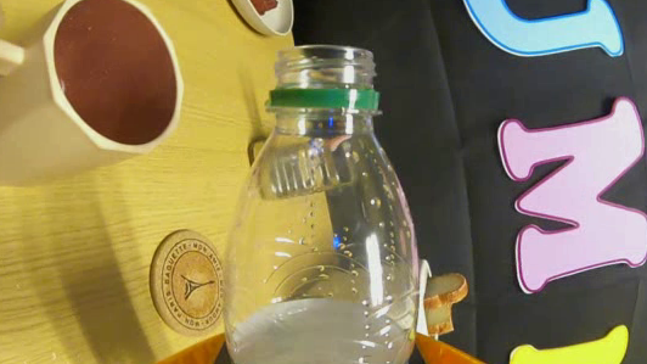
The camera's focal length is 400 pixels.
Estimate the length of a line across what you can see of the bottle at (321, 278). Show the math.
True size ≈ 5.5 cm
Endpoints: (225, 278), (418, 278)
Apparent size = 418 - 225 = 193 px
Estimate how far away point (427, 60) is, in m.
0.652
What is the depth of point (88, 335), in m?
0.195
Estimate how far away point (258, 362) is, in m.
0.102
